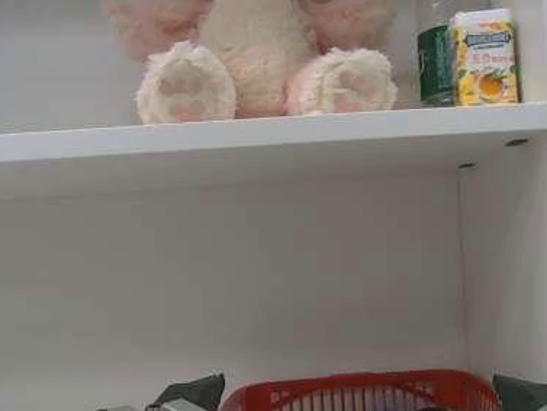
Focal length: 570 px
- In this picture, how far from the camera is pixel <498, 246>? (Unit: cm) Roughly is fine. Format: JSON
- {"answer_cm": 48}
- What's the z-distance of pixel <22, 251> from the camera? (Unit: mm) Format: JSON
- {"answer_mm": 621}
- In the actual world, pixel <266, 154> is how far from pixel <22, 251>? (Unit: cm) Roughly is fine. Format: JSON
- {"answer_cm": 34}
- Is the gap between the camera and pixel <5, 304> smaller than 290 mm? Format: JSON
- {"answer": false}
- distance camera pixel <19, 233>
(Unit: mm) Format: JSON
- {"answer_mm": 622}
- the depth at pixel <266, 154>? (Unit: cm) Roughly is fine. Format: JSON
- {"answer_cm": 42}
